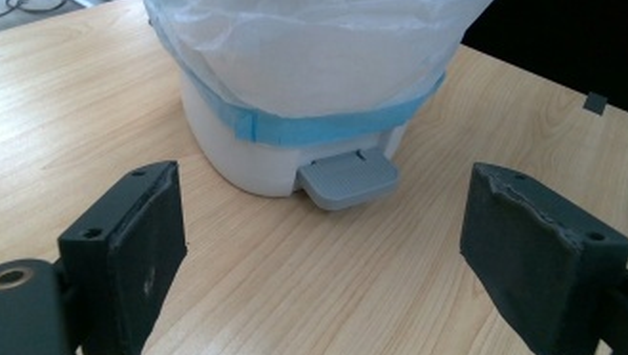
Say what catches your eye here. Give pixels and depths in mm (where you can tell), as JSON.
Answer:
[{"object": "white liner bag", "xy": [314, 42], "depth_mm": 193}, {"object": "grey foot pedal", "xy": [350, 176], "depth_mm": 289}, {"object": "blue band", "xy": [314, 128]}]

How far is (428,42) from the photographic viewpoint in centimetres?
20.1

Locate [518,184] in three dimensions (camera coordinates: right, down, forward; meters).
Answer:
(0.046, 0.002, 0.095)

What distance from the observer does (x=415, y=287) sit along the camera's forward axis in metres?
0.268

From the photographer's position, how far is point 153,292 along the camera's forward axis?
0.284ft

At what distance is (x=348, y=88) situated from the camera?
22.0cm

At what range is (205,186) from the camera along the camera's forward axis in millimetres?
305

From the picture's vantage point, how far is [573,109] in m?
0.475

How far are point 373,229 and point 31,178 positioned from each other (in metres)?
0.245

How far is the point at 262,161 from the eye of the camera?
279 millimetres

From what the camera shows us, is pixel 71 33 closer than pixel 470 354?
No

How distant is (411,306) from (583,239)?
198 millimetres

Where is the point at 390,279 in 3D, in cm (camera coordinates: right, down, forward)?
(4.9, 6.7, 26.9)

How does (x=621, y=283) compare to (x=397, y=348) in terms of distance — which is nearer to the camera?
(x=621, y=283)

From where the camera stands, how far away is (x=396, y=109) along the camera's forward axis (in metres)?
0.274

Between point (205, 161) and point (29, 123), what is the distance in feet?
0.480

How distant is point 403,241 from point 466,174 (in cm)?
10.6

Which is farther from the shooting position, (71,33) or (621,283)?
(71,33)
